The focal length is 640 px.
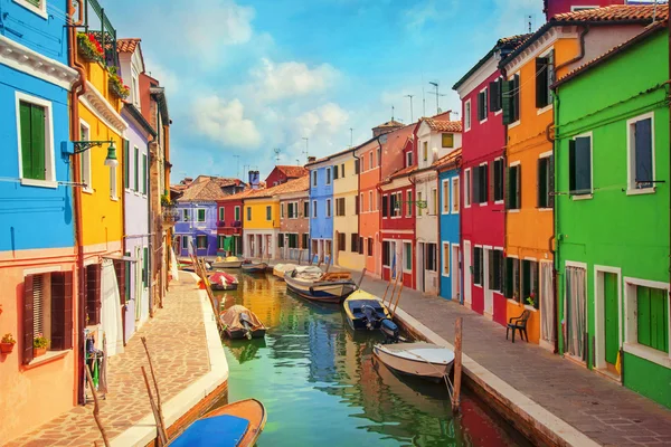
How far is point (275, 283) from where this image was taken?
140ft

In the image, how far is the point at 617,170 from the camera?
12.3 metres

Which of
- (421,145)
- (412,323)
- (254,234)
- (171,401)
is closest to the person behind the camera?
(171,401)

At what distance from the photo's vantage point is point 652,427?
9836 mm

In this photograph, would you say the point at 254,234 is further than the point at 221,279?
Yes

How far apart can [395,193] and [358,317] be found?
492 inches

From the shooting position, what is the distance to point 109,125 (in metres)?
14.5

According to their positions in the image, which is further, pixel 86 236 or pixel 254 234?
pixel 254 234

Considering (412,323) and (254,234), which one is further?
(254,234)

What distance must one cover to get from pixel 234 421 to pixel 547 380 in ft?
21.3

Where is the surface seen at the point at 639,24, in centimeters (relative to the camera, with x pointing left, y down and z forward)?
(-694, -457, 1462)

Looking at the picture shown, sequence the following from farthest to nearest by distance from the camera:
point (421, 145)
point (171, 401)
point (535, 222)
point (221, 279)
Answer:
1. point (221, 279)
2. point (421, 145)
3. point (535, 222)
4. point (171, 401)

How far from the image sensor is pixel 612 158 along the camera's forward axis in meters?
12.6

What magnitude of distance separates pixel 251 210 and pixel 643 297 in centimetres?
5213

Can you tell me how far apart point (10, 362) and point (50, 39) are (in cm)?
513

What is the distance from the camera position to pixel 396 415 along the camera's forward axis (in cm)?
1374

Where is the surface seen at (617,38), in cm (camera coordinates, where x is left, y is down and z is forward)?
(-658, -431, 1489)

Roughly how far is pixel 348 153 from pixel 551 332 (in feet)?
98.8

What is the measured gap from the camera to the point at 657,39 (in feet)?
35.8

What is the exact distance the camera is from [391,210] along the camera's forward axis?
35250mm

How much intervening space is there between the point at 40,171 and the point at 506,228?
13.4 m

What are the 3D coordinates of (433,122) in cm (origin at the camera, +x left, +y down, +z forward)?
(-448, -463, 2925)

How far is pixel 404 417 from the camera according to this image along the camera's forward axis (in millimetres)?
13578
